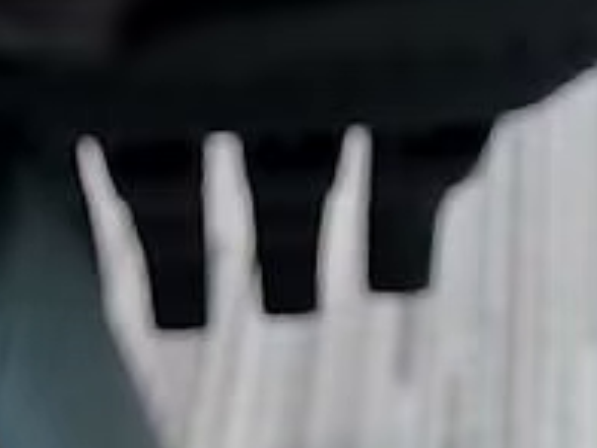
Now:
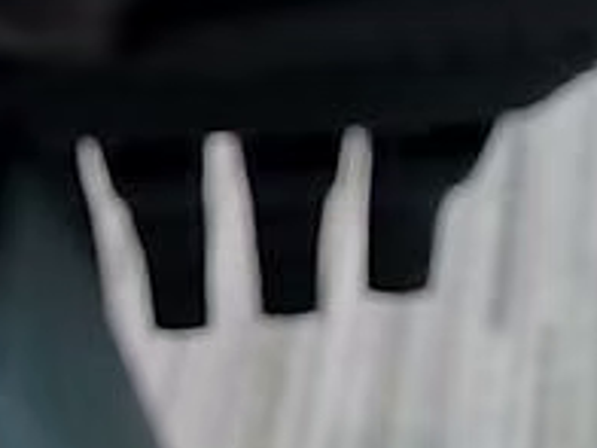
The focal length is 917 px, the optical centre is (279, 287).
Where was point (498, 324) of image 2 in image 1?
[403, 378]
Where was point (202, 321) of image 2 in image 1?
on the gripper
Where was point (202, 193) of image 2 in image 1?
on the gripper
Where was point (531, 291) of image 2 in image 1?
[437, 344]
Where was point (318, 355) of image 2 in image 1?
[222, 414]
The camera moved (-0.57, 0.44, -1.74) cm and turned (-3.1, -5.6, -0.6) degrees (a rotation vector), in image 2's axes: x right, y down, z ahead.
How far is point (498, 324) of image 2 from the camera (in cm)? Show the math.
Match in image 1: (403, 378)
Lens distortion: small
Without the rotation = (403, 378) rotated by (3.1, 5.6, 0.6) degrees = (494, 331)
Disparity in y = 331 − 324 = 7 px, too small to triangulate
Estimated depth ≈ 64.1 cm
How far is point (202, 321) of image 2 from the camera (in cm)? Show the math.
Match in image 1: it moves with the camera, so can't triangulate
Estimated depth ≈ 14.3 cm
